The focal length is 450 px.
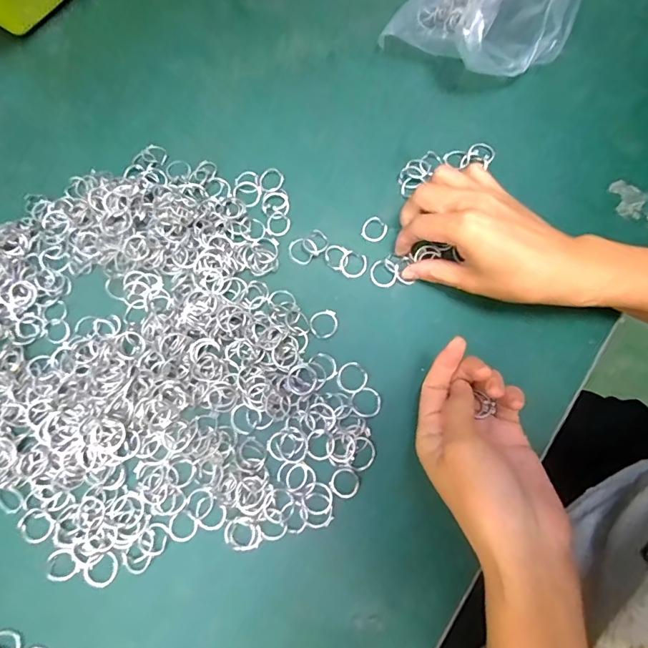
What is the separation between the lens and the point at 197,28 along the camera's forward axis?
0.432 m

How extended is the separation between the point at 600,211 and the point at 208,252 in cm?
31.4

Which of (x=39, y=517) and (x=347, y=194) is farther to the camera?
(x=347, y=194)

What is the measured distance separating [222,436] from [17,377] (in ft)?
0.522

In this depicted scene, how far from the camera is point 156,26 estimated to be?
17.04 inches

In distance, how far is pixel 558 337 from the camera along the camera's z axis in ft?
1.092

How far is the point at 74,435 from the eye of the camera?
315mm

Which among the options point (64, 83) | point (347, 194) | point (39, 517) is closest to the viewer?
point (39, 517)

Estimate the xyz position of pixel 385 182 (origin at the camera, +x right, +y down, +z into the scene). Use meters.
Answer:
(0.051, -0.119, 0.376)

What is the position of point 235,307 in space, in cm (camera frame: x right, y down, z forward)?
(-6.6, -1.3, 33.8)

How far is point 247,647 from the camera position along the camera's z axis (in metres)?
0.279

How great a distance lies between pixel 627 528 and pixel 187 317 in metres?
0.334

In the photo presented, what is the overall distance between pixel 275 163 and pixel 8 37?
0.969 ft

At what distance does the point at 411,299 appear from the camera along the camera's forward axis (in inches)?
13.56

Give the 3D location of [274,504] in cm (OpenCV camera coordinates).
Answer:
(-3.3, 12.1, 30.2)

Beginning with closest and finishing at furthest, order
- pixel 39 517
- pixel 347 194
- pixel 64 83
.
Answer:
pixel 39 517, pixel 347 194, pixel 64 83

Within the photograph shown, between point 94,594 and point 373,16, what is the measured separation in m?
0.526

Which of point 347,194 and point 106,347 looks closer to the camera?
point 106,347

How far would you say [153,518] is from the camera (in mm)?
306

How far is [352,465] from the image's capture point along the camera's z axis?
309 millimetres

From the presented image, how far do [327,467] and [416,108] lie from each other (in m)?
0.310

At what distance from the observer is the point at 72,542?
300 mm

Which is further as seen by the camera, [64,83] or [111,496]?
[64,83]
